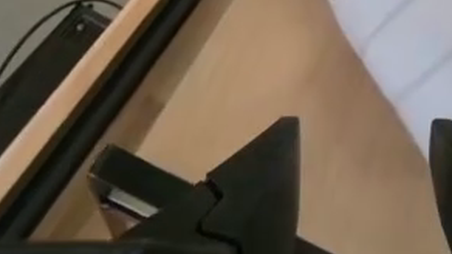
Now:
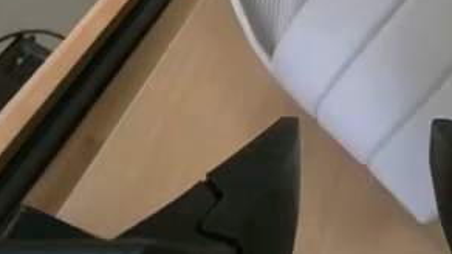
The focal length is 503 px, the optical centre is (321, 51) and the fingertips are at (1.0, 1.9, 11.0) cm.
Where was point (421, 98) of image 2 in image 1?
[450, 53]
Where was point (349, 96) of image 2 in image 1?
[390, 44]
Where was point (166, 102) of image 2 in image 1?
[221, 65]
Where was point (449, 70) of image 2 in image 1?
out of view
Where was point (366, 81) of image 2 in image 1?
[406, 32]
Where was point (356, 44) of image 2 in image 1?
[399, 2]
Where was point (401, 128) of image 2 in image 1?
[429, 78]
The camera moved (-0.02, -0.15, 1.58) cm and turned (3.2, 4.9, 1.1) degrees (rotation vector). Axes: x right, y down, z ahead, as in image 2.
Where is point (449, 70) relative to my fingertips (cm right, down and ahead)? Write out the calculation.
Same point in image 1: out of view, so can't triangulate
Estimated depth ≈ 15.1 cm
Right of the camera = (x − centre x) × depth / focal length = (449 − 321) × 15.1 / 503 = 3.8 cm
Down from the camera = (y − centre y) × depth / focal length = (70 − 51) × 15.1 / 503 = 0.6 cm
From the fingertips = (right, down, depth) − fingertips = (3.8, 0.6, 15.1) − (1.0, 1.9, 11.0) = (2.8, -1.3, 4.1) cm
Is that point where the fingertips would close? no
